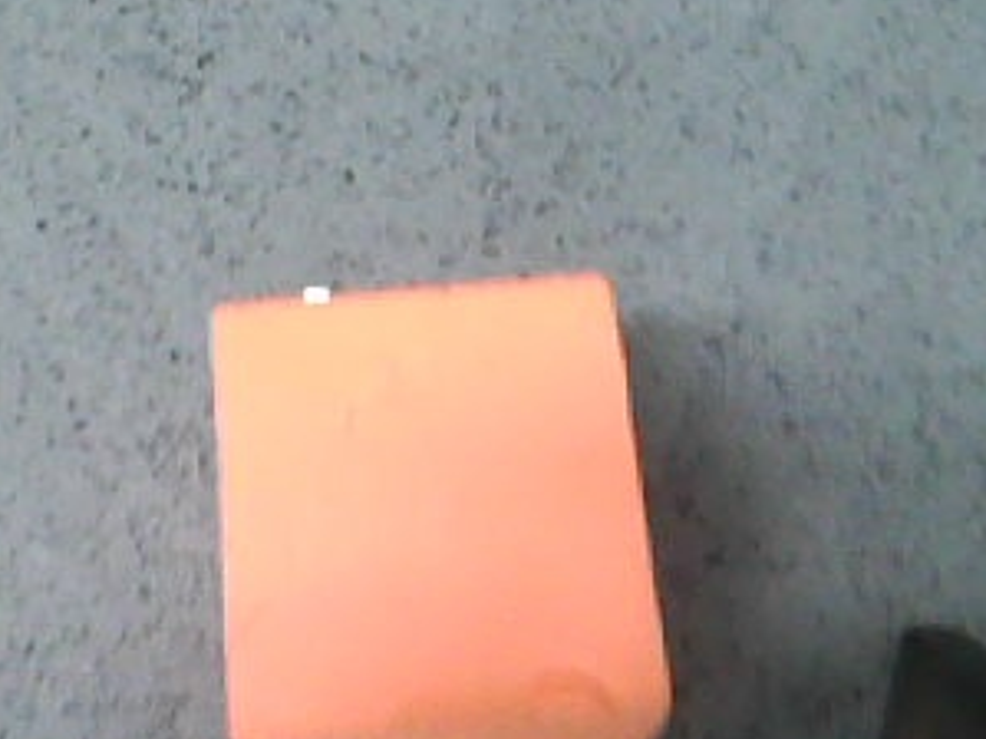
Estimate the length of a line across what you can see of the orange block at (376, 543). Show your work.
True size ≈ 5.7 cm
Edge pixels: (226, 555), (644, 522)
Size in pixels = √((644 - 226)² + (555 - 522)²) = 419 px
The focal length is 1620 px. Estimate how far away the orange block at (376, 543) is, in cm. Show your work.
Distance from the camera = focal length · true size / size in pixels = 1620 · 5.7 / 419 = 22.0 cm
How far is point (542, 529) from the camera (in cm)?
22.2
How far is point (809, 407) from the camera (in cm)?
29.4
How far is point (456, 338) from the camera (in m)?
0.235
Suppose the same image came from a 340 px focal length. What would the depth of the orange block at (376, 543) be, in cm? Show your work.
Distance from the camera = focal length · true size / size in pixels = 340 · 5.7 / 419 = 4.6 cm
